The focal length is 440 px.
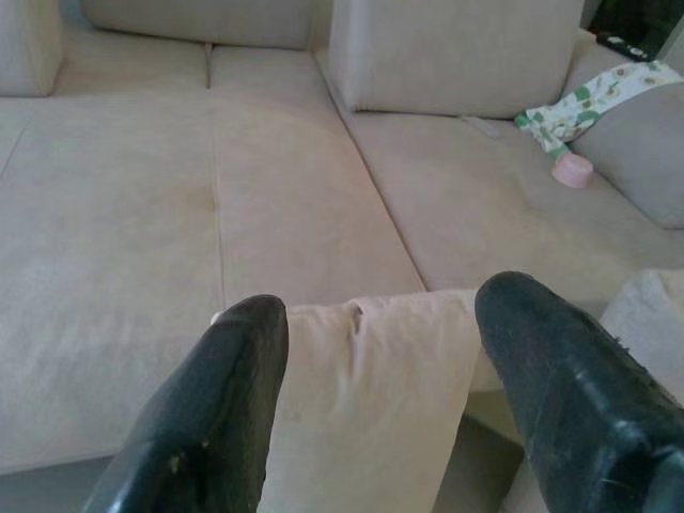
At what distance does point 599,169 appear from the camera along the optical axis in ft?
3.361

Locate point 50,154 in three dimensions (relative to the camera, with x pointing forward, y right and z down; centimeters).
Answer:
(68.2, -46.4, -16.2)

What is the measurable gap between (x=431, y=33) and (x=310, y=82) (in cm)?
29.9

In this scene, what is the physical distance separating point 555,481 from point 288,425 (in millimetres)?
306

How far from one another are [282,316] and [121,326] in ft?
1.519

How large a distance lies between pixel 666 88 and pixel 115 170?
1.163m

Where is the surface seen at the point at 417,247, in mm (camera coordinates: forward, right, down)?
(751, 124, -17)

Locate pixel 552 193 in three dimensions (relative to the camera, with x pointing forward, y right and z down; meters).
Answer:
(0.912, 0.434, -0.133)

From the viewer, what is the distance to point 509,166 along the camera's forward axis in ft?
3.092

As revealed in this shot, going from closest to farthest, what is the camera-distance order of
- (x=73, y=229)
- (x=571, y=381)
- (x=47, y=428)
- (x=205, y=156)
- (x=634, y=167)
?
(x=571, y=381) → (x=47, y=428) → (x=73, y=229) → (x=205, y=156) → (x=634, y=167)

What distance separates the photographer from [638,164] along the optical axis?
3.112 ft

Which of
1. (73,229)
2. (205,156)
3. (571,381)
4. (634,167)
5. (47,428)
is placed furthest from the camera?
(634,167)

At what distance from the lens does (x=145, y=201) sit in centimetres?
64.6

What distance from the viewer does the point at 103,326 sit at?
0.485m

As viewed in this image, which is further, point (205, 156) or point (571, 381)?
point (205, 156)

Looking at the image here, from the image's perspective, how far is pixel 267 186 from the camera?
29.29 inches

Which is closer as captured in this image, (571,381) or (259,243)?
(571,381)

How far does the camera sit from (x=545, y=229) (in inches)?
33.33

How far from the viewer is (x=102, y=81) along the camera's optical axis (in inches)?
35.06

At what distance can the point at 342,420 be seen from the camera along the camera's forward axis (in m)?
0.367

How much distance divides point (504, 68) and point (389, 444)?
943 mm

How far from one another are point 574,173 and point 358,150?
1.506 ft

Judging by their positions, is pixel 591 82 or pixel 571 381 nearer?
pixel 571 381
